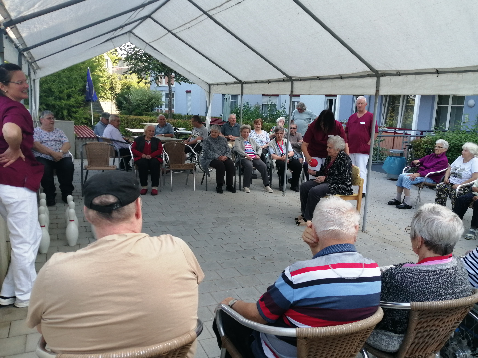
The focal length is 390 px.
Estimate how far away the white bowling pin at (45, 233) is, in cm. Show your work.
Edge pixels: (44, 214), (43, 253)
Real size ≈ 40.5 cm
Size in pixels = √((44 - 43)² + (253 - 214)²) = 39 px
Depth = focal length · real size / size in pixels = 390 · 40.5 / 39 = 405.0 cm
